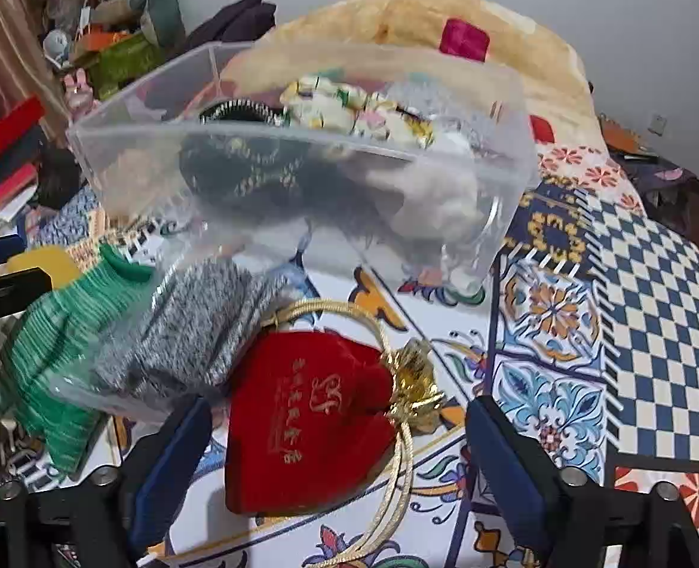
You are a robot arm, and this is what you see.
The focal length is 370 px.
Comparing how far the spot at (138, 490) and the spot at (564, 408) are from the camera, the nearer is the spot at (138, 490).
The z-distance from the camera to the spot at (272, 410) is one hundred twenty-eight millimetres.
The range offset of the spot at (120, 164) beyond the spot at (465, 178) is fifty-four millimetres.
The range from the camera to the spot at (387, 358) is one hundred thirty-six millimetres.
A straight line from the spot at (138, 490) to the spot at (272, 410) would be seventy-one millimetres long.
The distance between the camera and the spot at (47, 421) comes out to one hundred fifteen millimetres.
